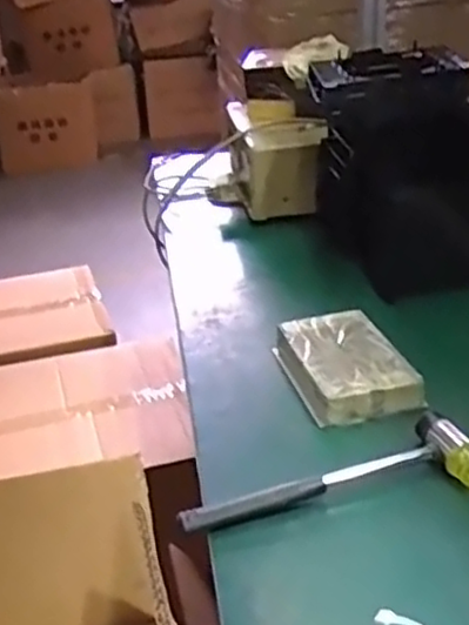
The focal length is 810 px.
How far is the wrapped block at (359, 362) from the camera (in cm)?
86.2
